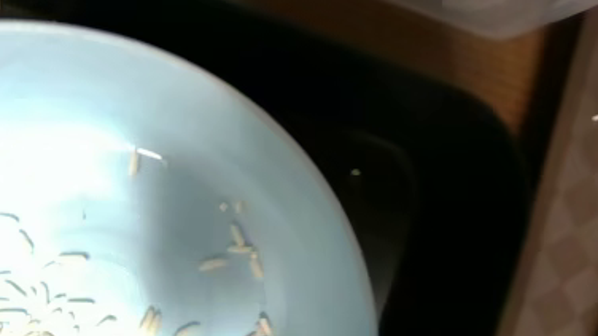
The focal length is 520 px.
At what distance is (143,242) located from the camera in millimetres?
131

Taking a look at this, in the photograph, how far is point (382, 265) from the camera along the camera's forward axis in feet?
0.472

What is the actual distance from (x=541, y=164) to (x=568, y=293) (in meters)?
0.041

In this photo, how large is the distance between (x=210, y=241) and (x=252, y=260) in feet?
0.037

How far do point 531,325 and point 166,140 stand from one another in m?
0.118

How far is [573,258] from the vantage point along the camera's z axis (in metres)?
0.151

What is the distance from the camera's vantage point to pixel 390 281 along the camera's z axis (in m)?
0.144

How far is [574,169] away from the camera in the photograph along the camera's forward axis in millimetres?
152

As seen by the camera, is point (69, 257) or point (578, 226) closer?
point (69, 257)

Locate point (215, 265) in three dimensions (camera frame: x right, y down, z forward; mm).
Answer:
(-20, 24, 131)

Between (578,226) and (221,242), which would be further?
(578,226)

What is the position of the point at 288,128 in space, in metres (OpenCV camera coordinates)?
(-0.002, -0.011, 0.142)

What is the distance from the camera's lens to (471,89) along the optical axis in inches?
5.89

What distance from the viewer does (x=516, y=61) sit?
151 millimetres

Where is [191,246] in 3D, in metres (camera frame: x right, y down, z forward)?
(-0.026, 0.020, 0.131)

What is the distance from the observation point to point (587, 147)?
0.500 ft

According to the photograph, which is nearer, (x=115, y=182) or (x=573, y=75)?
(x=115, y=182)

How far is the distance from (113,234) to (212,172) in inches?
1.17

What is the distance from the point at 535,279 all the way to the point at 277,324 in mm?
80

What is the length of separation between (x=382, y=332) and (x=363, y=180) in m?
0.043

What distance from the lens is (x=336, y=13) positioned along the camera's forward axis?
0.145 meters
